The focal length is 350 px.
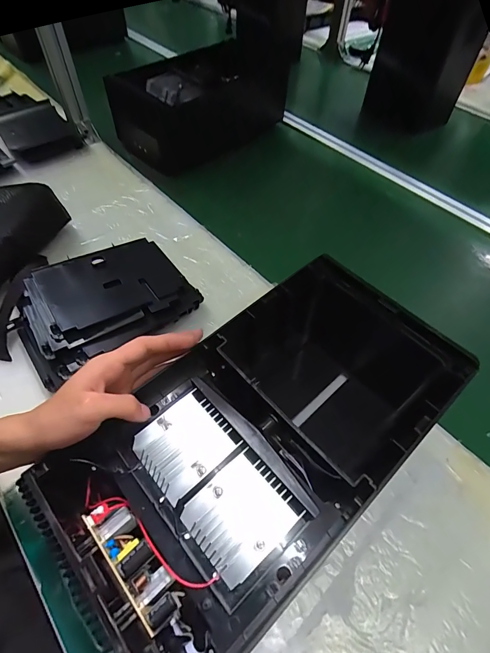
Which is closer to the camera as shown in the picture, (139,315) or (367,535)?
(367,535)

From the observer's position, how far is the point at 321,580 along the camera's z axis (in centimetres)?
33.9

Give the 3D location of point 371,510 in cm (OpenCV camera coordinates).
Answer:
(13.4, 19.5, 37.2)

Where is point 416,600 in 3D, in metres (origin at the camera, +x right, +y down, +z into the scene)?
(0.161, 0.257, 0.330)

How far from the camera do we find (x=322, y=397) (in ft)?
1.445

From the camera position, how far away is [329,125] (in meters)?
1.257

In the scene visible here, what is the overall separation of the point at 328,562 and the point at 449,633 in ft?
0.376

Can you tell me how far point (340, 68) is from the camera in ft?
3.659

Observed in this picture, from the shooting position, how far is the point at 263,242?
1.083 m

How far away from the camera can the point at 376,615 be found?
0.324 m

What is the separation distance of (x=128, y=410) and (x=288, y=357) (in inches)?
9.46

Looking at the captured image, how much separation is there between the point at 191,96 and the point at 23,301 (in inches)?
19.68

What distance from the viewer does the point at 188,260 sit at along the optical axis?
1.920 ft

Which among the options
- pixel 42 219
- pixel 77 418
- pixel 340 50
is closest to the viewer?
pixel 77 418

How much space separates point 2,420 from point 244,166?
2.555 feet

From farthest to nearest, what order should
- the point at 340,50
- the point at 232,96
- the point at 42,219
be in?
the point at 340,50 → the point at 232,96 → the point at 42,219

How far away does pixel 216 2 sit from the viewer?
4.809 feet

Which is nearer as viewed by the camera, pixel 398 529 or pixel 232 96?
pixel 398 529

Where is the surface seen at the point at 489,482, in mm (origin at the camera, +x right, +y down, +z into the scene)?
(270, 172, 388)

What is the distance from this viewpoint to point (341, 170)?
105.3 cm

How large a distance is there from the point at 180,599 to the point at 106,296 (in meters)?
0.339

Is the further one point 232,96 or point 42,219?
point 232,96
